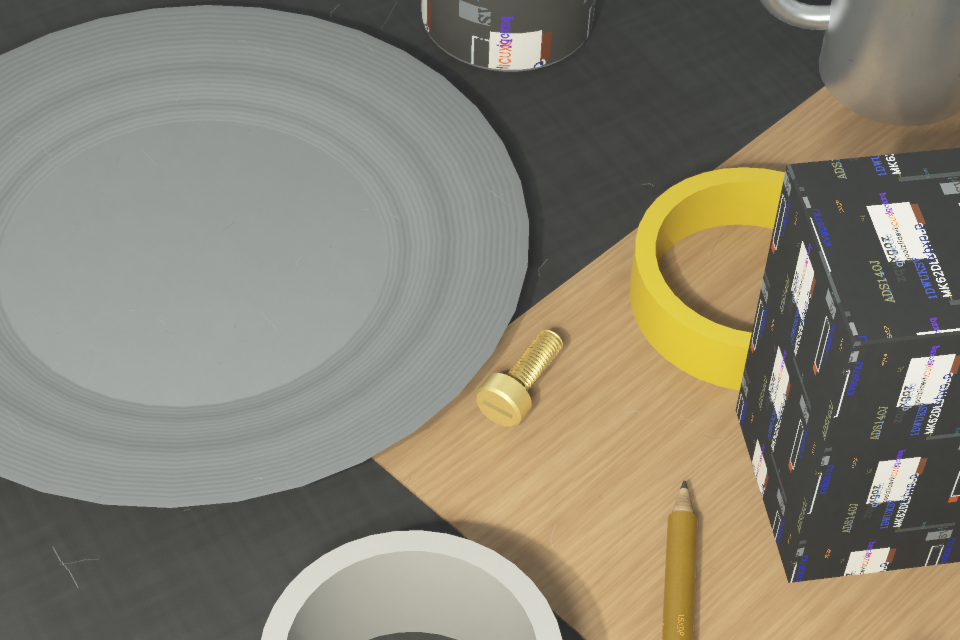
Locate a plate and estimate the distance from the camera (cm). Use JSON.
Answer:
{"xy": [238, 253], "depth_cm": 73.2}

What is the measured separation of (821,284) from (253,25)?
1.038 feet

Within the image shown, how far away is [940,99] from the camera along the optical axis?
0.784 m

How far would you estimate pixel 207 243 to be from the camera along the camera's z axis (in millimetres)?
735

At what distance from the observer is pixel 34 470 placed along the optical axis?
64.8 centimetres

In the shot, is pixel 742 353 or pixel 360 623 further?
pixel 742 353

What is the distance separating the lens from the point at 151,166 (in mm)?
761

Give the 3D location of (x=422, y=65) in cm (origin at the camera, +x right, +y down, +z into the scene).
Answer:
(-2.3, -10.3, 78.1)

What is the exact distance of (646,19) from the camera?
83.3 centimetres

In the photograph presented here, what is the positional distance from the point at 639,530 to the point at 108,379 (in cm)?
19.7

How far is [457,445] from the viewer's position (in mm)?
681

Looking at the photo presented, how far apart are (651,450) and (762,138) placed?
0.168 meters

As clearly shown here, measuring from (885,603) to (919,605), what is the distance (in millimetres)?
11

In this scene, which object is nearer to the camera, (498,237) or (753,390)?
(753,390)

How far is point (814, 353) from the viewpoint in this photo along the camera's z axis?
0.589 meters

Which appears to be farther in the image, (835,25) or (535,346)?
(835,25)

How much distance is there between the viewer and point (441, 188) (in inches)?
29.38

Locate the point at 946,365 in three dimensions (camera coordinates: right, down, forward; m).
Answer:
(0.137, 0.013, 0.565)
